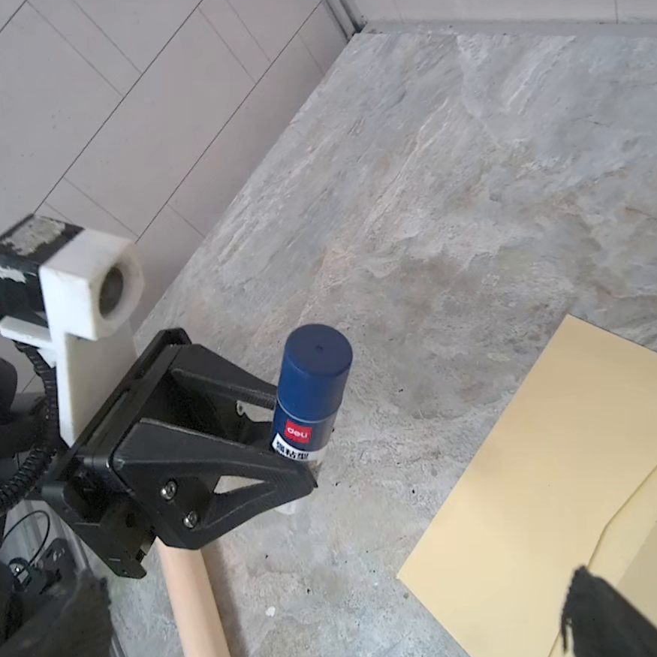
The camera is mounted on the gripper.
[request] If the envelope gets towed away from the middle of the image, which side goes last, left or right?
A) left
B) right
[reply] A
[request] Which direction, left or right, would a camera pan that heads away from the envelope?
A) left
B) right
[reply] A
